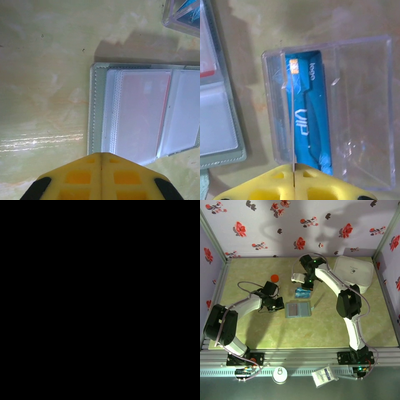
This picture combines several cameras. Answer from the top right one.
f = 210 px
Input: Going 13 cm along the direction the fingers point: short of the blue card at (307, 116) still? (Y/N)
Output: N.
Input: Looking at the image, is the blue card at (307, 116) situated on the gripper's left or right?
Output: I'm going with right.
